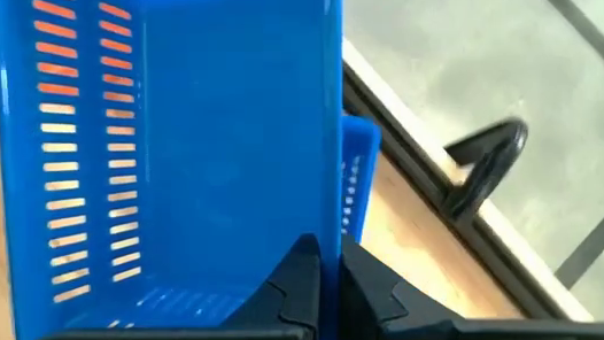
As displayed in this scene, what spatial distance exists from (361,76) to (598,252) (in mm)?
1350

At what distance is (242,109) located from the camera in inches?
6.47

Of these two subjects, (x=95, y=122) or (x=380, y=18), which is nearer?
(x=95, y=122)

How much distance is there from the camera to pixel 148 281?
0.169 meters

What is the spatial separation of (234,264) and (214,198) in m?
0.031

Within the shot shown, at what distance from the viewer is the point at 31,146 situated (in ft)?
0.403

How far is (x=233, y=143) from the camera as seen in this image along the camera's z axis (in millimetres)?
165

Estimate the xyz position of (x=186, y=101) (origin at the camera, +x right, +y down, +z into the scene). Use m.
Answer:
(-0.052, -0.031, 0.168)

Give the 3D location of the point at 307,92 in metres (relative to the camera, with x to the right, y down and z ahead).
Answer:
(0.002, -0.033, 0.160)

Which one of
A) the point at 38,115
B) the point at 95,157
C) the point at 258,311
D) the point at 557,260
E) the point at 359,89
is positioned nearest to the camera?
the point at 258,311

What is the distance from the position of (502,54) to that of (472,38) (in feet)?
0.388

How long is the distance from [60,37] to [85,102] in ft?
0.080

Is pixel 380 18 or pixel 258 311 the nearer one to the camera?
pixel 258 311

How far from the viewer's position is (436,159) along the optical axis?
0.294 m

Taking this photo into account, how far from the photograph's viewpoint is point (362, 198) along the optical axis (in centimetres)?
22.7

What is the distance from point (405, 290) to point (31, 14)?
145 millimetres

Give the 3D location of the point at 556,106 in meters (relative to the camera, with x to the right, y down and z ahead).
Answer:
(0.870, -0.217, 1.312)

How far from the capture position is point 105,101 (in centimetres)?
15.2

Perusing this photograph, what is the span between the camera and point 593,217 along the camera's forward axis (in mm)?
1250

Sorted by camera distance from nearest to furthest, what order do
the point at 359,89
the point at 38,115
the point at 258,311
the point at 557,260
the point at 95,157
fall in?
1. the point at 258,311
2. the point at 38,115
3. the point at 95,157
4. the point at 359,89
5. the point at 557,260

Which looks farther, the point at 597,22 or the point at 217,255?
the point at 597,22

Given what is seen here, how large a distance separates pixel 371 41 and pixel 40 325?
1.244m

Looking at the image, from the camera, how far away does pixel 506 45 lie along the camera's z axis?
1.324 metres
